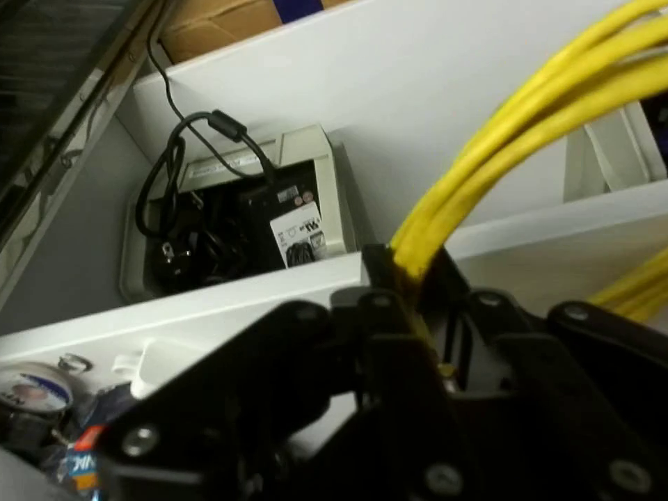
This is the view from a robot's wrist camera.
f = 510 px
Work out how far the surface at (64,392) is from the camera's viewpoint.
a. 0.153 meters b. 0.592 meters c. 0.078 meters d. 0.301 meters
d
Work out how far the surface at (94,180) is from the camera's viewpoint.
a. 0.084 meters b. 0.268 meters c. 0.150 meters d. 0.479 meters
d
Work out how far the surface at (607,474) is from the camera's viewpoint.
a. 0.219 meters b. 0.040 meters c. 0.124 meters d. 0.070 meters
d
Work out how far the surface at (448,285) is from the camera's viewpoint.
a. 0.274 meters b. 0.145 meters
b
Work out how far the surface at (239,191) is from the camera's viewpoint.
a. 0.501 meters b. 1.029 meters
a
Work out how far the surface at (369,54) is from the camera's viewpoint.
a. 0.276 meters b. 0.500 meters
b
